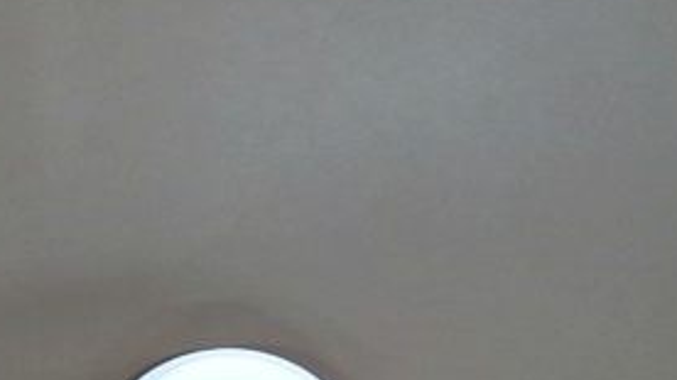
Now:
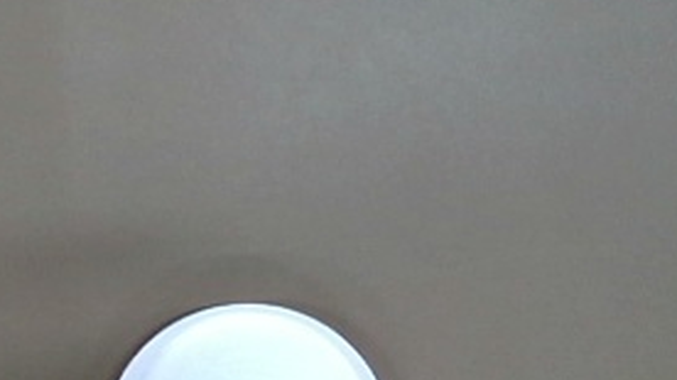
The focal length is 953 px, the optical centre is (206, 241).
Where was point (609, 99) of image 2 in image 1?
[574, 137]
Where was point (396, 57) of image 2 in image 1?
[363, 102]
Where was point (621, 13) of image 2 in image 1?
[583, 53]
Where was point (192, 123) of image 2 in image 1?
[165, 172]
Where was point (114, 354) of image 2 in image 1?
out of view
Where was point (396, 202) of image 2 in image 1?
[368, 244]
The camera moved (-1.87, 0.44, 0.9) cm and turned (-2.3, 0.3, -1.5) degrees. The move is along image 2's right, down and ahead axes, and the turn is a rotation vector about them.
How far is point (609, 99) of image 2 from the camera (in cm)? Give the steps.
Match in image 1: (574, 137)
Lens distortion: small
With the camera's turn undone = (574, 137) rotated by (2.3, -0.3, 1.5) degrees = (573, 108)
Disparity in x = 573 - 609 = -36 px
Pixels from centre = 573 - 206 = 367 px
Depth = (focal length * move right - pixels from centre * move ahead) / disparity = (953 * (-1.87) - 367 * 0.9) / (-36) = (-1782.11 - 330.3) / (-36) = -2112.41 / (-36) = 58.7 cm
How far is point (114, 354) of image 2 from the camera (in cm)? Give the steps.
Match in image 1: out of view, so can't triangulate
Depth: about 62.1 cm
